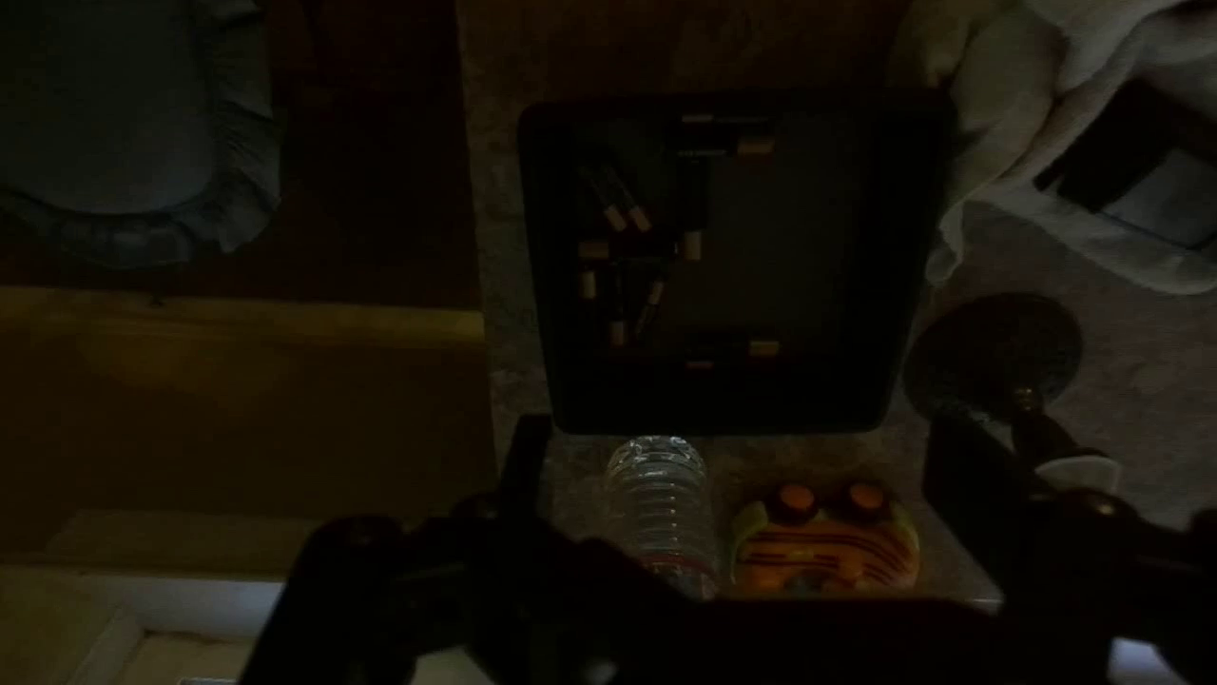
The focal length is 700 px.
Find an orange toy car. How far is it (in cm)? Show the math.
Location: (828, 551)
Opposite edges: (730, 542), (917, 534)
Size in the image = sqrt((917 - 730)^2 + (542 - 534)^2) = 187 px
Real size ≈ 11.5 cm
Distance from the camera = focal length * real size / size in the image = 700 * 11.5 / 187 = 43.0 cm
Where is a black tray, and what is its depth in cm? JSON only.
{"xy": [726, 408], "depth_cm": 36.6}
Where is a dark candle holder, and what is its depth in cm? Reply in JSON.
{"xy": [997, 353], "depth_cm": 37.6}
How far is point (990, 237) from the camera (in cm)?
34.8
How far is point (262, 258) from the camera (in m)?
1.005
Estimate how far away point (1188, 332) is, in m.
0.376
